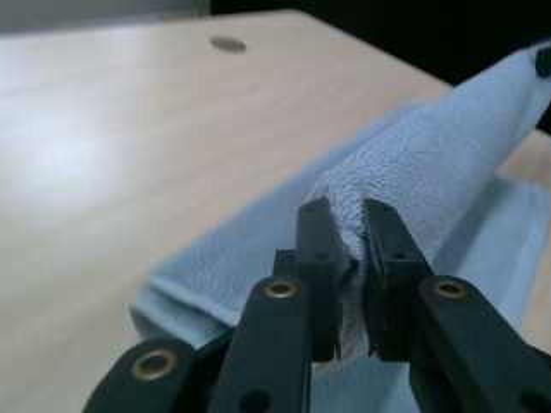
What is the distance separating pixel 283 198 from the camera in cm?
29.8

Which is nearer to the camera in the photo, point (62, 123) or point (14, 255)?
point (14, 255)

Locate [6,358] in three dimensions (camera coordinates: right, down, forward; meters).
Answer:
(-0.127, 0.072, 0.188)

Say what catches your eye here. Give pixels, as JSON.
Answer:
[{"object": "lifted towel", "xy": [450, 145]}]

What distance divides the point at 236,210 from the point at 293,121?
158 mm

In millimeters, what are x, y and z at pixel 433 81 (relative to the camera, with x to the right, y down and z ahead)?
(252, -200, 575)

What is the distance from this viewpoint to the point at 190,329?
20.7cm

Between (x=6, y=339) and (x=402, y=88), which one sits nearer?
(x=6, y=339)

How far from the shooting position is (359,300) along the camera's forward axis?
9.3cm

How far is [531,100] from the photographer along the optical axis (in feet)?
0.90

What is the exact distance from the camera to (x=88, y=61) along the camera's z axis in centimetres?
40.8

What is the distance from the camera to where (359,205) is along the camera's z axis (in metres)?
0.11

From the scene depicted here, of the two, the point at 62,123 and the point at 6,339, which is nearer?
the point at 6,339

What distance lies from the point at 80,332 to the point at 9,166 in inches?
5.79

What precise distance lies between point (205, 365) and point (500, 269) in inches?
11.84

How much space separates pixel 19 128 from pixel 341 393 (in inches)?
12.03

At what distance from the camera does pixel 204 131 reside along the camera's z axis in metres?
0.35

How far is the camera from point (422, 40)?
104.5 cm
